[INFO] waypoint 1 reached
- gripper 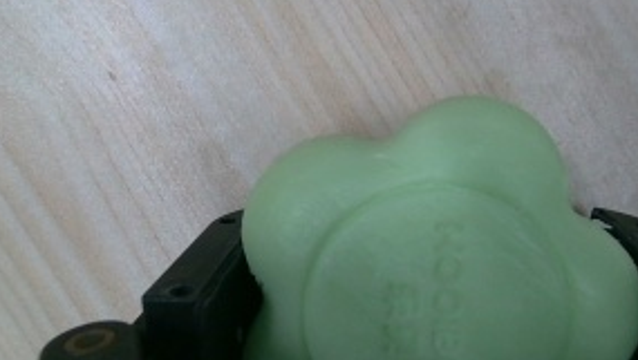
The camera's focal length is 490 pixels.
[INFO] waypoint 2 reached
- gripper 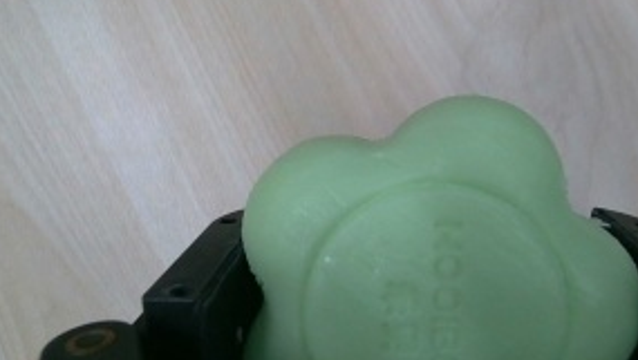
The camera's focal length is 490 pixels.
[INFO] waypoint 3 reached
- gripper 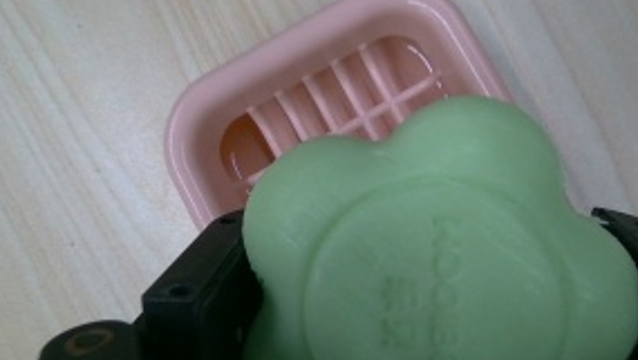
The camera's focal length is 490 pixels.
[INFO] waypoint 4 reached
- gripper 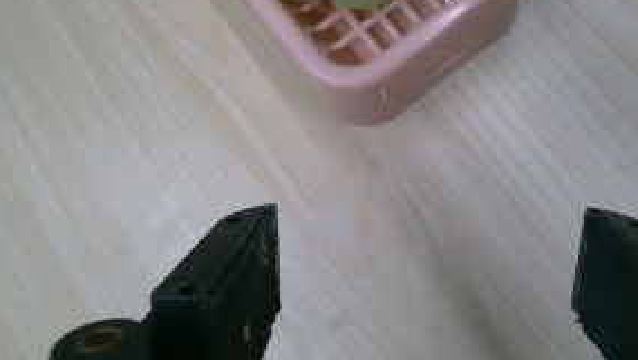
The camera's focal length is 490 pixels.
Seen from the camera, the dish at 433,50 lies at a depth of 154 mm.
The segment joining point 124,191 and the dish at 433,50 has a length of 131 mm.
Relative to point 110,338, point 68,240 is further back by 138 mm.
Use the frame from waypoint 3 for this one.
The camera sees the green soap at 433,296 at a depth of 64 mm.
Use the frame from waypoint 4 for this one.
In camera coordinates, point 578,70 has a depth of 166 mm.
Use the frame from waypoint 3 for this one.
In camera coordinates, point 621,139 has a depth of 141 mm.
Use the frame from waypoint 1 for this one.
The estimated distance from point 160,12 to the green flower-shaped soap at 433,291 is 81 mm.
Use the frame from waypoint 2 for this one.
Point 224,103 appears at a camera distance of 161 mm.
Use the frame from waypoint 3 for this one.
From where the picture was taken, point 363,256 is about 66 mm away.
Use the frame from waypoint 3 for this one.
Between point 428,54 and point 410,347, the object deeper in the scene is point 428,54.
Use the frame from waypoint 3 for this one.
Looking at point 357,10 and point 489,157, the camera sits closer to point 489,157.
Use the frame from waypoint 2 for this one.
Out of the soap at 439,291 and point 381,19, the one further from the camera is point 381,19.
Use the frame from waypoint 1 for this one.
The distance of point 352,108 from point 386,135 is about 9 mm.
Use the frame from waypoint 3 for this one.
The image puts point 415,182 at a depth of 66 mm.
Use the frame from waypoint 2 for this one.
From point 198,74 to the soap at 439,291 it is 123 mm.
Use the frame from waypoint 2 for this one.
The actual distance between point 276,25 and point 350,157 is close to 104 mm.
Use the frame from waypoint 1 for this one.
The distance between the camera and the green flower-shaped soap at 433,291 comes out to 61 mm.
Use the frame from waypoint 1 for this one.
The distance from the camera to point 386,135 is 101 mm.
